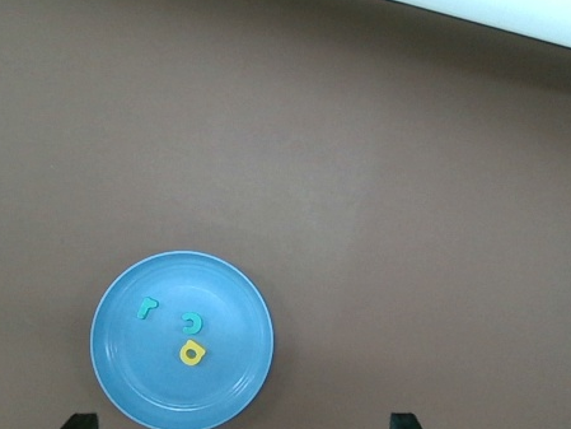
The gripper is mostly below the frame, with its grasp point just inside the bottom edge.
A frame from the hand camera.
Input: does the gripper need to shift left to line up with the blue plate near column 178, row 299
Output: yep
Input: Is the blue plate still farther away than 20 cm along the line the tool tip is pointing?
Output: yep
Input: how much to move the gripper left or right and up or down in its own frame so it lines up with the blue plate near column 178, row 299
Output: left: 10.2 cm, down: 4.4 cm
